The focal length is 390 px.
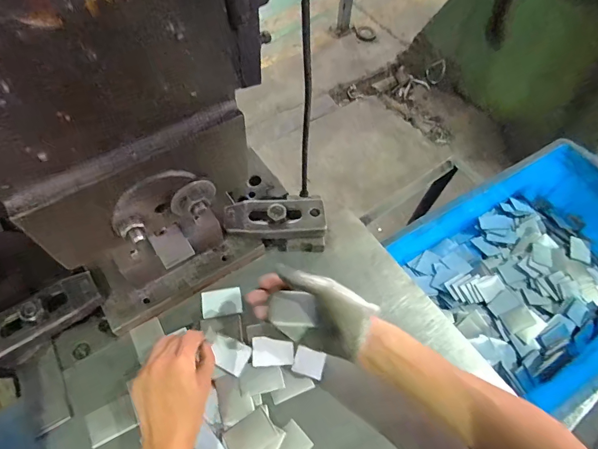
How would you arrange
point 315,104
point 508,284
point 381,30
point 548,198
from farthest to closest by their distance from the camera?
point 381,30 → point 315,104 → point 548,198 → point 508,284

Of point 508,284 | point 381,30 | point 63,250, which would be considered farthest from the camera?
point 381,30

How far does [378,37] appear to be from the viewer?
222.2 cm

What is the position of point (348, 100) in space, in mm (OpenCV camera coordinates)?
(235, -593, 1890)

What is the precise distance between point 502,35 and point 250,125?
1038mm

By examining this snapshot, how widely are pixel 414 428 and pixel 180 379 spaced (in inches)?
9.89

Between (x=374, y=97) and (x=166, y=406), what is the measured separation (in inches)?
72.42

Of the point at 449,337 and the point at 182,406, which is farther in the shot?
the point at 449,337

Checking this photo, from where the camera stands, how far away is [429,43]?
77.81 inches

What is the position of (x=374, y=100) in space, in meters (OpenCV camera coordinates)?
(0.362, -0.599, 1.913)

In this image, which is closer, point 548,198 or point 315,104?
point 548,198

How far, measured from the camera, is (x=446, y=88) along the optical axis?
1.901m

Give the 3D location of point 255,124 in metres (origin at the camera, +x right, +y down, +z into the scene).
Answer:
(-0.187, -0.424, 1.654)

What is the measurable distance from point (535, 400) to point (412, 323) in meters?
0.307

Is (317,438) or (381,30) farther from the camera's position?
(381,30)

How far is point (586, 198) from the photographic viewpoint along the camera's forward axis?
29.16 inches

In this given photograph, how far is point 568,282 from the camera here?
690 millimetres

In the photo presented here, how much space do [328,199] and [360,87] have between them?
2.397 ft

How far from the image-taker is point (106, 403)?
422mm

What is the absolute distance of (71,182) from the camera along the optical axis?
0.251 metres

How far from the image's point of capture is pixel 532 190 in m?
0.813

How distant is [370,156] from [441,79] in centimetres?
62.8

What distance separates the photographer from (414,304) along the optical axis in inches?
19.67
